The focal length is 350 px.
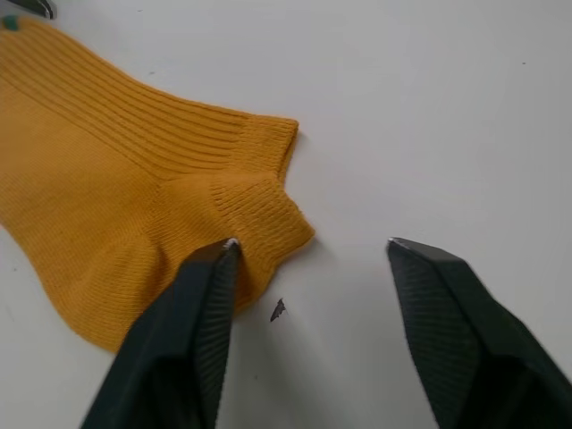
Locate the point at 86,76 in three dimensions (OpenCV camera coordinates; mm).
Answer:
(-85, -59, 148)

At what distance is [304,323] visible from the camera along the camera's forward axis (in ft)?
0.32

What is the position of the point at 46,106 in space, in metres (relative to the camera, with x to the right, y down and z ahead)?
(-0.098, -0.044, 0.141)

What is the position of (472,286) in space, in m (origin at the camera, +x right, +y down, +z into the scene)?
(0.038, 0.014, 0.069)

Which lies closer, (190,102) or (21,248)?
(21,248)

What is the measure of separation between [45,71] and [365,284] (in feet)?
0.52

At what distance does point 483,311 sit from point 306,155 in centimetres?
7.5

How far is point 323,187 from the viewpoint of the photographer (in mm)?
114

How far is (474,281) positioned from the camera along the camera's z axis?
0.232 ft

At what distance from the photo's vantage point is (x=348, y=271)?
0.339 feet

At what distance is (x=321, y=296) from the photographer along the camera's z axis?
0.10m

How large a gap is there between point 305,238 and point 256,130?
0.04 m

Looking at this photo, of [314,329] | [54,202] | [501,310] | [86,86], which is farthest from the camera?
[86,86]

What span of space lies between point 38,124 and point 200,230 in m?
0.09

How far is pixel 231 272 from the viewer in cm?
9.8

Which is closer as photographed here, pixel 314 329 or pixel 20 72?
pixel 314 329

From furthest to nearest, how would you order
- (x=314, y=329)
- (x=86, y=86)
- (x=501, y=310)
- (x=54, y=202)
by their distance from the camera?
(x=86, y=86) > (x=54, y=202) > (x=314, y=329) > (x=501, y=310)

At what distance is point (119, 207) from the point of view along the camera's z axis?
4.62 inches

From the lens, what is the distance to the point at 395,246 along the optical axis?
0.10 metres

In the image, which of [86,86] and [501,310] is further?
[86,86]

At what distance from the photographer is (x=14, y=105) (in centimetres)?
14.2

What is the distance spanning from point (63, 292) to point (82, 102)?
8.1cm
